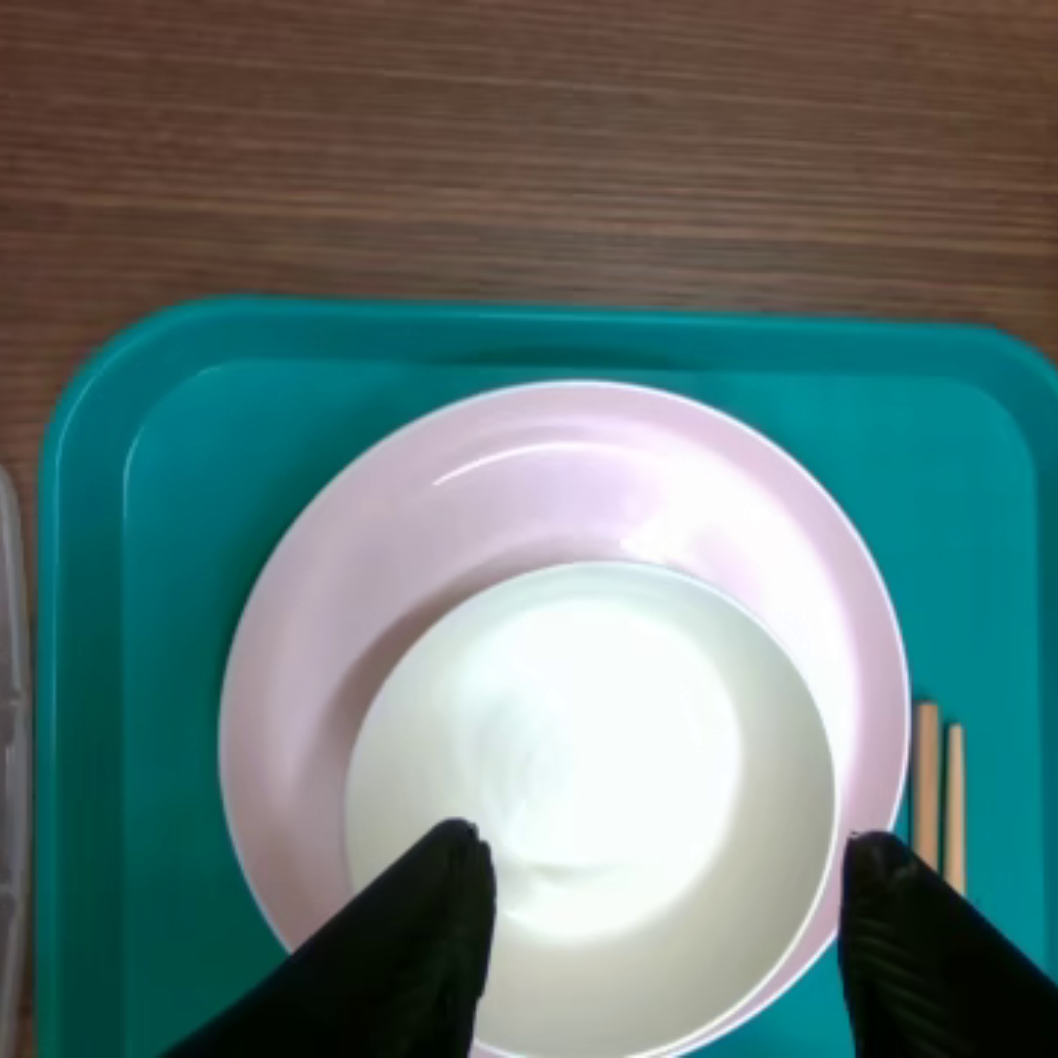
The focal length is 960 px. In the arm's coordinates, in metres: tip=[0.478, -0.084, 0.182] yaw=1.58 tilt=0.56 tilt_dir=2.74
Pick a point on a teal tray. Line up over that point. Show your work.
Teal tray: pixel (245, 392)
Where the gripper would land: (511, 685)
Error right in the picture ~ -0.072 m
Error up in the picture ~ 0.080 m
Picture right, in the arm's axes = (cos(yaw), sin(yaw)) = (cos(1.58), sin(1.58)) = (-0.009, 1.000)
Picture up, in the arm's axes = (-sin(yaw), cos(yaw)) = (-1.000, -0.009)
Move = error right * picture right + error up * picture up = -0.072 * (-0.009, 1.000) + 0.080 * (-1.000, -0.009) = (-0.079, -0.073) m
New position = tip + move = (0.478, -0.084) + (-0.079, -0.073) = (0.399, -0.157) m
Distance to move = sqrt((-0.079)**2 + (-0.073)**2) = 0.108 m
Lined up to begin with (within 0.02 m)? 0.108 >= 0.02, so no
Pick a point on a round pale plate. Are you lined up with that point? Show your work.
Round pale plate: pixel (559, 471)
Where the gripper would land: (511, 685)
Error right in the picture ~ 0.013 m
Error up in the picture ~ 0.060 m
Picture right, in the arm's axes = (cos(yaw), sin(yaw)) = (cos(1.58), sin(1.58)) = (-0.009, 1.000)
Picture up, in the arm's axes = (-sin(yaw), cos(yaw)) = (-1.000, -0.009)
Move = error right * picture right + error up * picture up = 0.013 * (-0.009, 1.000) + 0.060 * (-1.000, -0.009) = (-0.060, 0.012) m
New position = tip + move = (0.478, -0.084) + (-0.060, 0.012) = (0.418, -0.072) m
Distance to move = sqrt((-0.060)**2 + 0.012**2) = 0.061 m
Lined up (within 0.02 m)? 0.061 >= 0.02, so no
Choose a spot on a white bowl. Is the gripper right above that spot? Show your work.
White bowl: pixel (598, 721)
Where the gripper would land: (511, 685)
Error right in the picture ~ 0.025 m
Error up in the picture ~ -0.010 m
Picture right, in the arm's axes = (cos(yaw), sin(yaw)) = (cos(1.58), sin(1.58)) = (-0.009, 1.000)
Picture up, in the arm's axes = (-sin(yaw), cos(yaw)) = (-1.000, -0.009)
Move = error right * picture right + error up * picture up = 0.025 * (-0.009, 1.000) + (-0.010) * (-1.000, -0.009) = (0.010, 0.025) m
New position = tip + move = (0.478, -0.084) + (0.010, 0.025) = (0.488, -0.059) m
Distance to move = sqrt(0.010**2 + 0.025**2) = 0.027 m
Lined up (within 0.02 m)? 0.027 >= 0.02, so no
